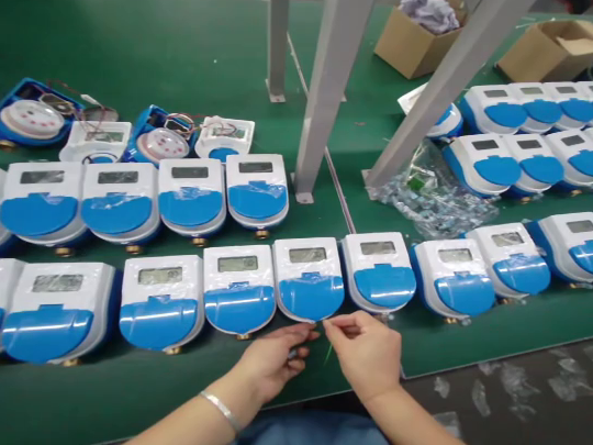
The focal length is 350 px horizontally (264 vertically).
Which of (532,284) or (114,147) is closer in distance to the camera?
(532,284)

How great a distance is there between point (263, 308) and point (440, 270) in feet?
0.826

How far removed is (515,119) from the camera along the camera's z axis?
670 millimetres

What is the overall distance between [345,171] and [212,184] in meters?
0.274

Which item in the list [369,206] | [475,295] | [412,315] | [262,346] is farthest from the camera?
[369,206]

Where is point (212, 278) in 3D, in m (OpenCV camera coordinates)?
(-0.104, 0.094, 0.459)

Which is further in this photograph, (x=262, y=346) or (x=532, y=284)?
(x=532, y=284)

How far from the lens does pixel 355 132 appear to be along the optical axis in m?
0.742

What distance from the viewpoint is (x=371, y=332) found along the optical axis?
1.271 ft

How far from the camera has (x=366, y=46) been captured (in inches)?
33.89

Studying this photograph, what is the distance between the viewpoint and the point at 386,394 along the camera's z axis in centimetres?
34.7

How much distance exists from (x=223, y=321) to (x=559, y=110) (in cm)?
83.4

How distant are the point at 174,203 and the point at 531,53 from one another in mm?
920

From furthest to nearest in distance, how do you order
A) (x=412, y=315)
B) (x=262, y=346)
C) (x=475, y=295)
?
(x=412, y=315), (x=475, y=295), (x=262, y=346)

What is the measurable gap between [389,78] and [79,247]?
815 millimetres

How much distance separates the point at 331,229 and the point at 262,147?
26.0 centimetres

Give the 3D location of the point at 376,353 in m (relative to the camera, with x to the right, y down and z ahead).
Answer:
(0.087, 0.187, 0.373)

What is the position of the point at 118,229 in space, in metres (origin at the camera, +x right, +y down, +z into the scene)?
(-0.240, 0.012, 0.504)

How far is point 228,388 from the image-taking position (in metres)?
0.353

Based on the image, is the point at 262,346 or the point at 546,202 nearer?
the point at 262,346

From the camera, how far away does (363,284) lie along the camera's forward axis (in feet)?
1.565

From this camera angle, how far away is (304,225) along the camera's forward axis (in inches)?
24.85

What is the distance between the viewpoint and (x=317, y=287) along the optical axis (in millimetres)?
460
